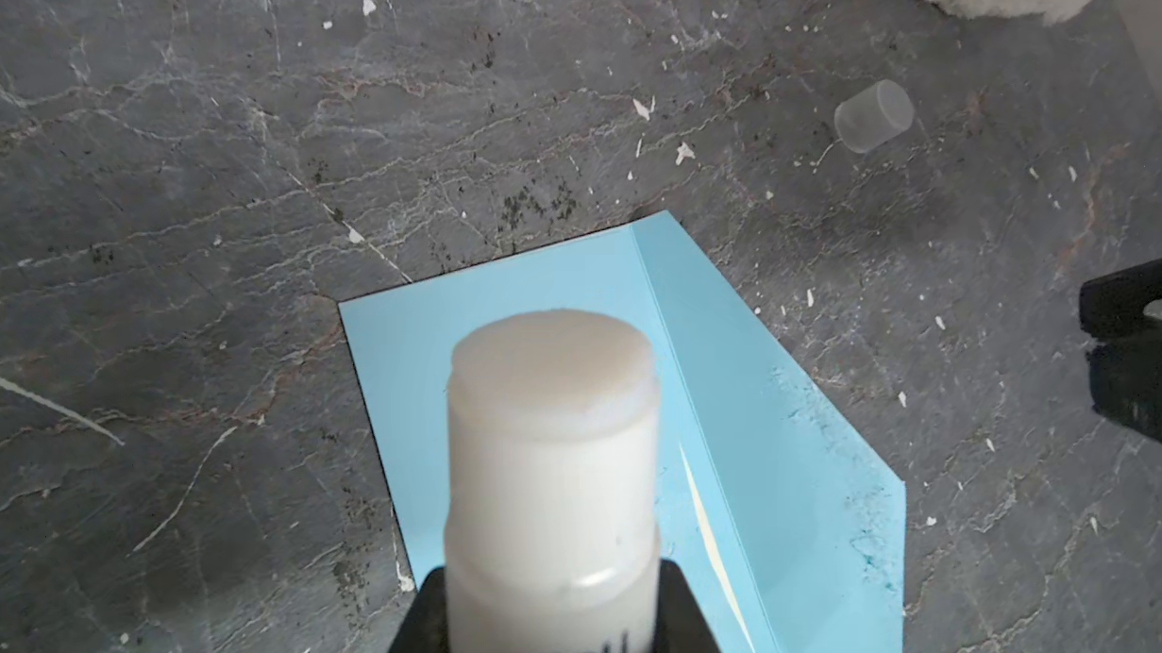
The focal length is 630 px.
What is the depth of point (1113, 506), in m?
0.327
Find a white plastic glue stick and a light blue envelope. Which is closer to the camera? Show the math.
White plastic glue stick: at (551, 539), depth ≈ 6.2 cm
Light blue envelope: at (778, 495), depth ≈ 23.6 cm
Compare the depths: 6.2 < 23.6
Closer to the camera: white plastic glue stick
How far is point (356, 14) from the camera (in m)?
0.216
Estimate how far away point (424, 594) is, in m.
0.088
